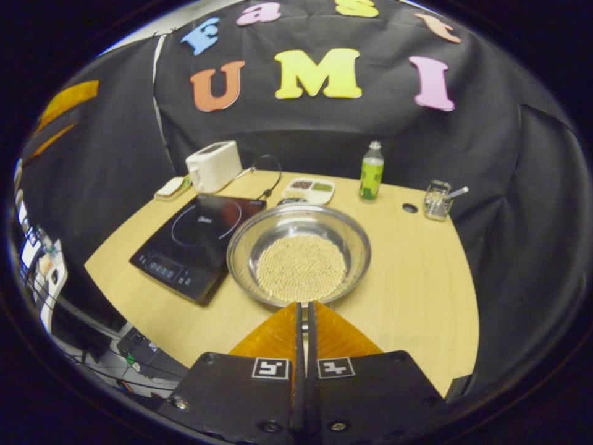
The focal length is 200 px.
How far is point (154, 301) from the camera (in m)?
0.315
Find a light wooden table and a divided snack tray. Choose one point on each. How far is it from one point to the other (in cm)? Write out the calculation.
Light wooden table: at (417, 291), depth ≈ 33.9 cm
Divided snack tray: at (309, 190), depth ≈ 64.9 cm
Gap in the image plane ≈ 35.7 cm
Depth gap = 64.9 − 33.9 = 31.0 cm
Distance = √(gap in the image plane² + depth gap²) = √(35.7² + 31.0²) = 47.3 cm
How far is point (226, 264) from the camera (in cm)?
37.4
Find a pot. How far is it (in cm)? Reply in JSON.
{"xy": [298, 253], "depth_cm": 42.9}
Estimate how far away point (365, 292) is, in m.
0.355
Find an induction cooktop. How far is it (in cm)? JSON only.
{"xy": [195, 244], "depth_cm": 39.5}
